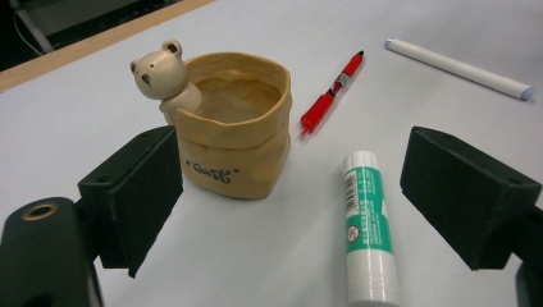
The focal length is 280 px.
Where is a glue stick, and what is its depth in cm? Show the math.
Pixel: (372, 275)
Endpoints: (346, 230), (388, 228)
Size in the image = √((388 − 346)² + (230 − 228)²) = 42 px
Actual size ≈ 2.3 cm
Distance = focal length × actual size ÷ size in the image = 280 × 2.3 ÷ 42 = 15.3 cm
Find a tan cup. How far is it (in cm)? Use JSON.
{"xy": [232, 137], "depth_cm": 14.7}
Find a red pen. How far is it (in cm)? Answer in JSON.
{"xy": [310, 120], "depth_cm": 23.6}
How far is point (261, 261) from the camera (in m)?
0.171
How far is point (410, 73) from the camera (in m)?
0.288
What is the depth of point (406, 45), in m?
0.303
